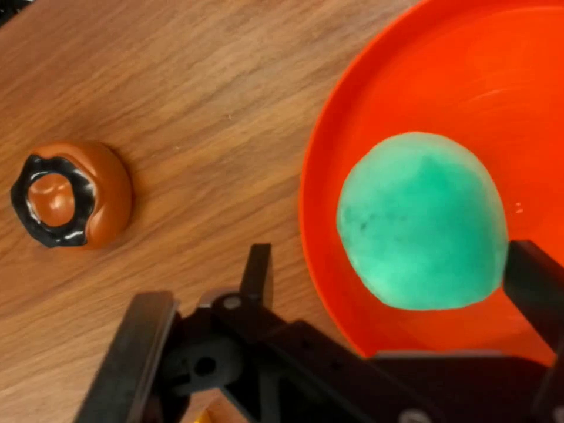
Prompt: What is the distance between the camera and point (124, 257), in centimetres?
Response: 25.8 cm.

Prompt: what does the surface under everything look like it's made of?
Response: it looks like wood, or something with a wood-grain finish.

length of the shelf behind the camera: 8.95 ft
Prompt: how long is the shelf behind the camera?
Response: 8.95 ft

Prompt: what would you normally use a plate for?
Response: serving or holding food

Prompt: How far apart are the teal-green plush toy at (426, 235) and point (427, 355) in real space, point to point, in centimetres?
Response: 5.7 cm.

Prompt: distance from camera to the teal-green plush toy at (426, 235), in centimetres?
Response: 14.6 cm.

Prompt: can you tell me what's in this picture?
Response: a soft-looking teal-green rounded thing sits on a red-orange dish, with a small brown and black ring-shaped object to the left on a wood-grain surface and black gripper parts along the bottom.

